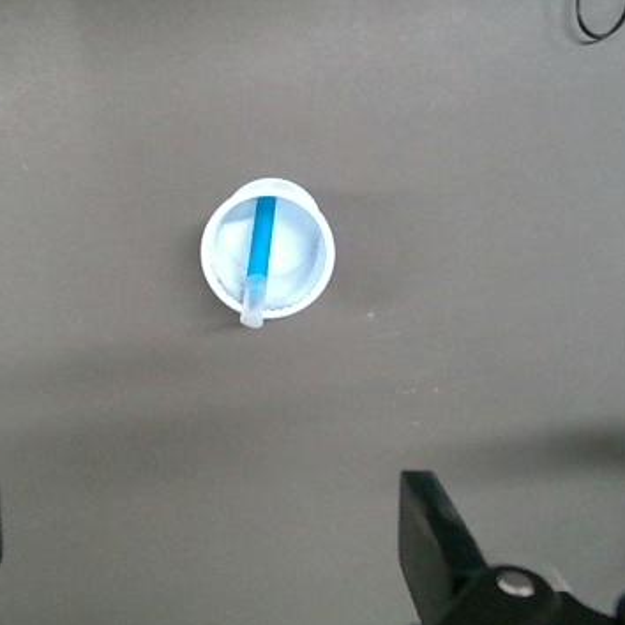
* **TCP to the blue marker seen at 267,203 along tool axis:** 13 inches
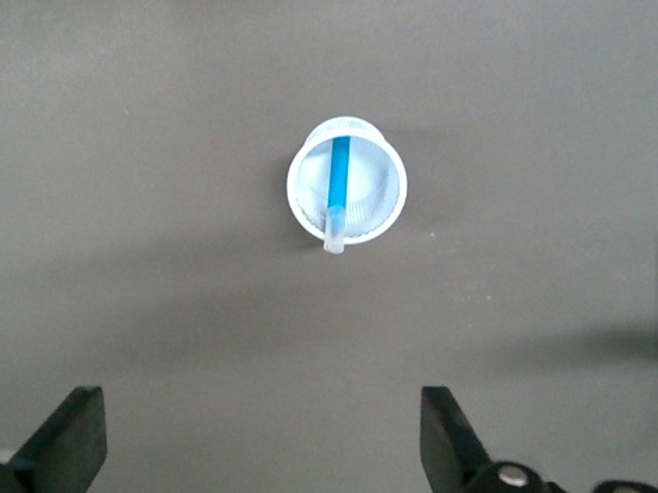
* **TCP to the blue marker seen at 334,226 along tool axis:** 10 inches
